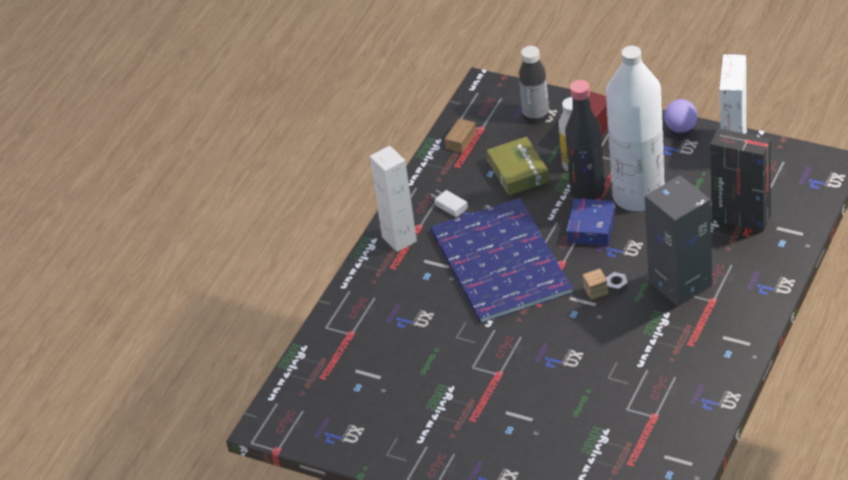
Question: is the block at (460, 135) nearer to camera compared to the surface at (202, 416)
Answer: yep

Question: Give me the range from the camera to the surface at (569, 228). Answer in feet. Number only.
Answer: 12.9

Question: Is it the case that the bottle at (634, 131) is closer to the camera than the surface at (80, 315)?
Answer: yep

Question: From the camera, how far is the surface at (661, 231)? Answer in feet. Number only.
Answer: 12.3

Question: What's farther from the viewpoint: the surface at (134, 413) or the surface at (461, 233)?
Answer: surface at (134, 413)

